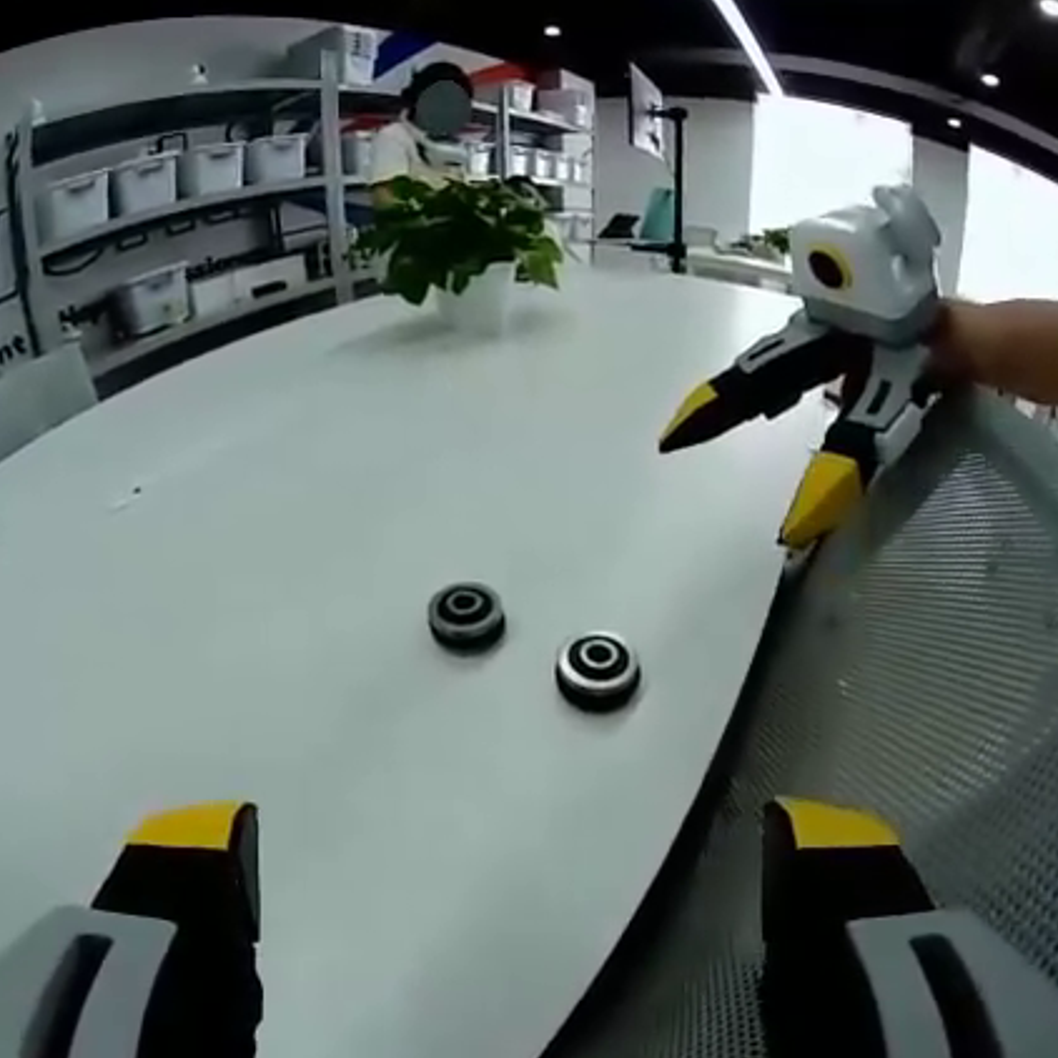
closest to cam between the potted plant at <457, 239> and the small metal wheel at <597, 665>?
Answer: The small metal wheel is closer.
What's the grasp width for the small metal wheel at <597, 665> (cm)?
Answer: About 4.1 cm across.
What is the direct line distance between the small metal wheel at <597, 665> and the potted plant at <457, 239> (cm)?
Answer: 77.7 cm or so.
